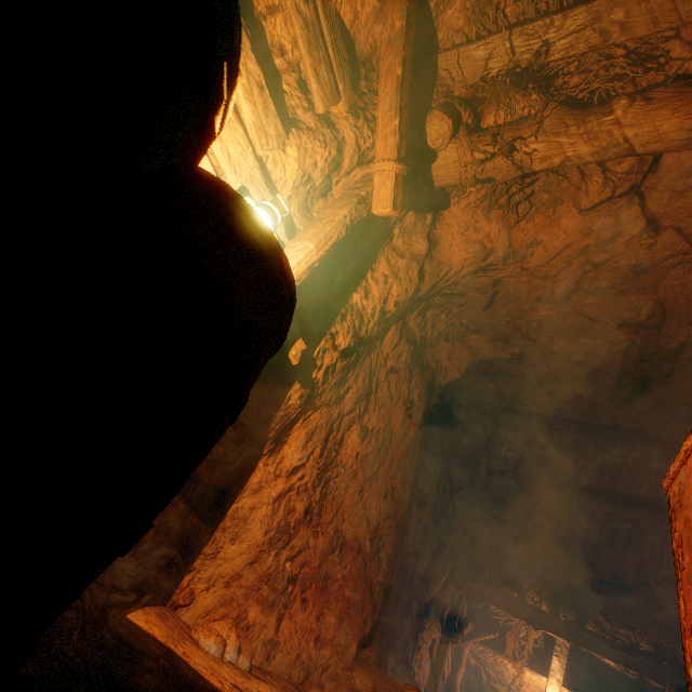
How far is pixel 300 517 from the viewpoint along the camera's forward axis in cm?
336

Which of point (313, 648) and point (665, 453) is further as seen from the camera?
point (665, 453)

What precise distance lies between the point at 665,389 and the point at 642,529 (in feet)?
10.7

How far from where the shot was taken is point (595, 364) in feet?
15.4

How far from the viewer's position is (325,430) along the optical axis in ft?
11.7

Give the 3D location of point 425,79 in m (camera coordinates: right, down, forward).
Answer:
(0.68, -2.28, 2.96)

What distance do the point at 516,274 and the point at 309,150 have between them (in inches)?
117

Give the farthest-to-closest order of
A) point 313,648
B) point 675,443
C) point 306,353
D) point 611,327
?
point 675,443 → point 611,327 → point 313,648 → point 306,353

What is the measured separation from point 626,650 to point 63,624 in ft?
30.6

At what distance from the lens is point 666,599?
21.0 feet

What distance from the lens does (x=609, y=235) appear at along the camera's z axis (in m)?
3.54

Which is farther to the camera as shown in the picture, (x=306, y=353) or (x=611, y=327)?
(x=611, y=327)

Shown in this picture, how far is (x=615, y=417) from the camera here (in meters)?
5.20

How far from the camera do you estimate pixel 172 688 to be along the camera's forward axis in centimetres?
153

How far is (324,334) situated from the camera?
9.96 ft

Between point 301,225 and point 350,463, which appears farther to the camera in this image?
point 350,463

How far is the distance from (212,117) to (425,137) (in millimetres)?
2797

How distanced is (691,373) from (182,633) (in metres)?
5.77

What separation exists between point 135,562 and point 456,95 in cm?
429

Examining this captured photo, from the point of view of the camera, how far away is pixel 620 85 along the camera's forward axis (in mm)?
2824

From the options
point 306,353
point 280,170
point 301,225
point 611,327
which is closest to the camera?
point 280,170

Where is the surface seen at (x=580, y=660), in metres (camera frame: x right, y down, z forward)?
(5.49, 7.36, 8.11)

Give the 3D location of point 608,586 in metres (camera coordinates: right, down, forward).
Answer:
(5.27, 4.83, 6.95)
